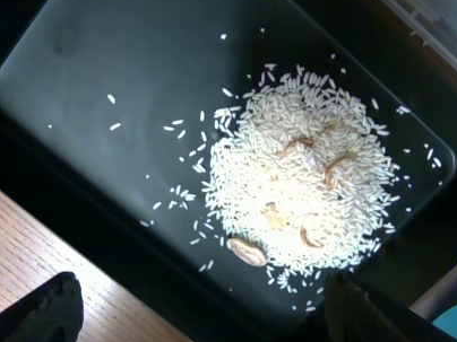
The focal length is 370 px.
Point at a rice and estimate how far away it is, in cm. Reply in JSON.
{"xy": [302, 167], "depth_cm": 21.0}
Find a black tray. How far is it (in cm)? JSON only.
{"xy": [121, 40], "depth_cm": 21.1}
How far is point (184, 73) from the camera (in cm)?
21.2
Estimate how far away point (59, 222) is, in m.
0.199
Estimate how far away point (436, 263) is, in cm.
19.7
